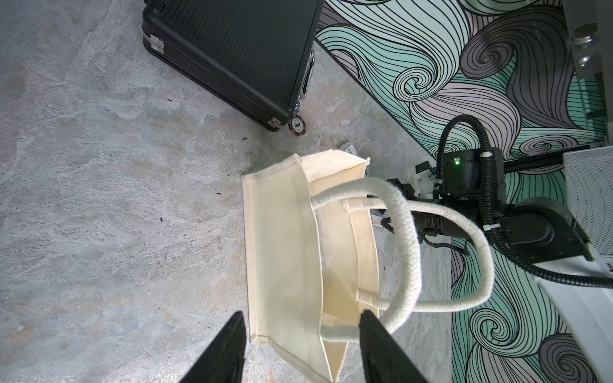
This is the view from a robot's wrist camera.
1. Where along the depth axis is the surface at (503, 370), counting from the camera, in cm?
62.9 cm
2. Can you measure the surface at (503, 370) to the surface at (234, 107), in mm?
978 mm
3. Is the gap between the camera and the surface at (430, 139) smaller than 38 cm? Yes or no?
no
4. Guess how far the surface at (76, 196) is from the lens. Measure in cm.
22.7 cm
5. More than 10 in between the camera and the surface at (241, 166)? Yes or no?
yes
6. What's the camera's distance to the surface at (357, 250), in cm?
31.4 cm
